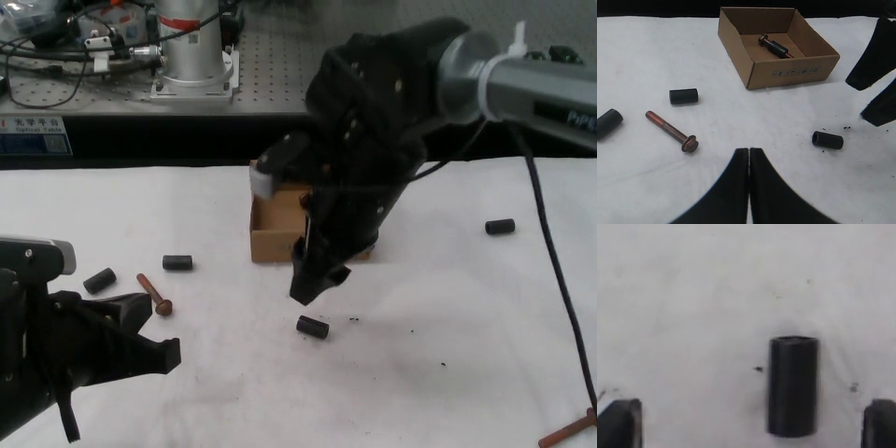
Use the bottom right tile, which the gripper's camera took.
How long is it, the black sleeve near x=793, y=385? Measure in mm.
36 mm
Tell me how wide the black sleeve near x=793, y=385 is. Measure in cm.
1.9 cm
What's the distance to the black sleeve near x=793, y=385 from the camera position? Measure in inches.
7.7 in
